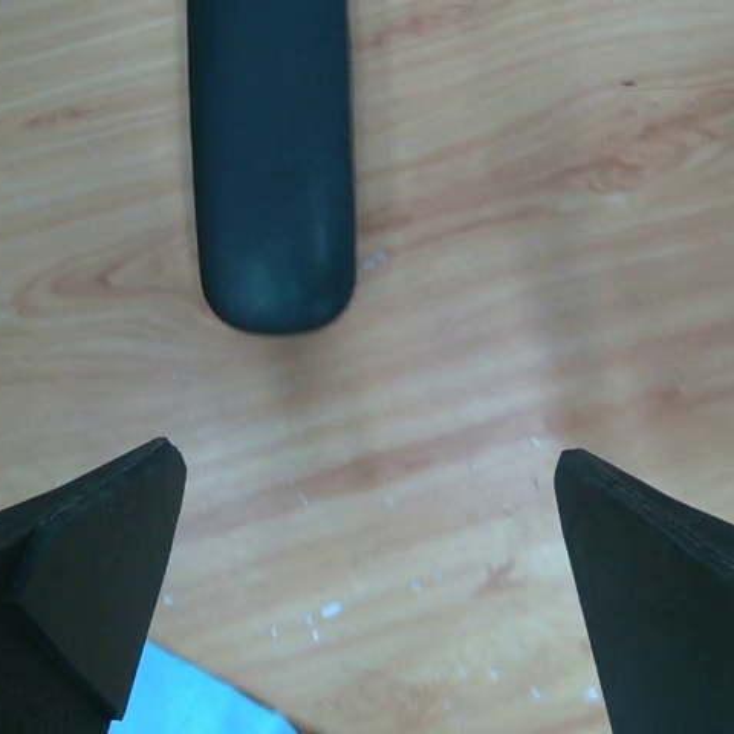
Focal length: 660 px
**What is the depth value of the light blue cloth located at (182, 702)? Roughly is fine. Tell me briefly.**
Approximately 29 centimetres.

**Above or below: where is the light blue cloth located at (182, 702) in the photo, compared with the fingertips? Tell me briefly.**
The light blue cloth located at (182, 702) appears below the fingertips in the photo.

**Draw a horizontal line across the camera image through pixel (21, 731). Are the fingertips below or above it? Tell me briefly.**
The fingertips appear above pixel (21, 731) in the camera image.

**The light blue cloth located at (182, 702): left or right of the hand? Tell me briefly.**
Confirmed: left.

